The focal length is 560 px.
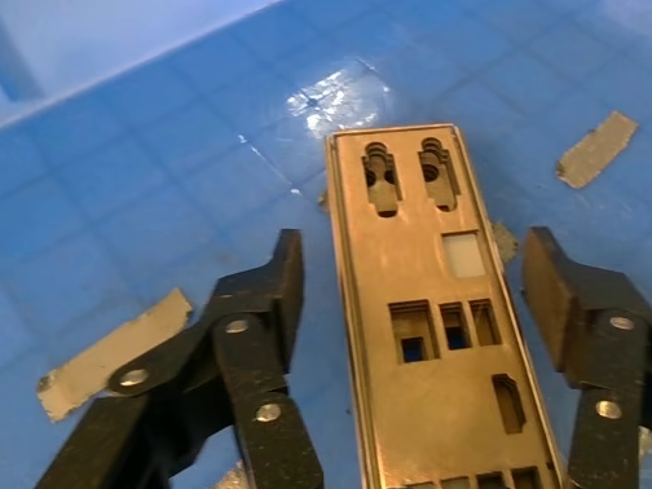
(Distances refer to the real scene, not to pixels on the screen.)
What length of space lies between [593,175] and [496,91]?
0.054m

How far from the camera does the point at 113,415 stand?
0.315 feet

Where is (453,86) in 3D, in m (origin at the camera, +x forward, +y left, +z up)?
(0.226, -0.053, 0.065)

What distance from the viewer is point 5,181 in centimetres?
20.7

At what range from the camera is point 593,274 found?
0.435ft

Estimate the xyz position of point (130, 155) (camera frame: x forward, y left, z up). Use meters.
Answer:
(0.211, 0.071, 0.033)

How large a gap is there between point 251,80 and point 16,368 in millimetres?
132

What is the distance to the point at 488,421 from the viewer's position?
131 mm

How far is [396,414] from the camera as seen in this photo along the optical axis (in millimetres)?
134

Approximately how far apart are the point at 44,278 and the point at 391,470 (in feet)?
0.410

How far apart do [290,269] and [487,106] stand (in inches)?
4.86

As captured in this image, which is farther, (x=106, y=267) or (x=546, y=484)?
(x=106, y=267)

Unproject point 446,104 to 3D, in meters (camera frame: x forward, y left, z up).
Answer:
(0.220, -0.049, 0.056)

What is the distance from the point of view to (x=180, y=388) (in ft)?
0.349

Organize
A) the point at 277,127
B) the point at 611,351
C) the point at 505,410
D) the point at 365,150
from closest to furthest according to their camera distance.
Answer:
the point at 611,351 < the point at 505,410 < the point at 365,150 < the point at 277,127

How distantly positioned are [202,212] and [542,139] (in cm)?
12.9

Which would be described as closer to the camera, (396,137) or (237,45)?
(396,137)

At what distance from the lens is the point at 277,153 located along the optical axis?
20.9cm

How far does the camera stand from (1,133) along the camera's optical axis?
8.62 inches

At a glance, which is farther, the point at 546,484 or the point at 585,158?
the point at 585,158

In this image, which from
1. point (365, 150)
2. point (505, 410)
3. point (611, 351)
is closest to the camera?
point (611, 351)

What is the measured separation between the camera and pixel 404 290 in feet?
0.497

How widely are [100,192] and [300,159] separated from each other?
7.1cm
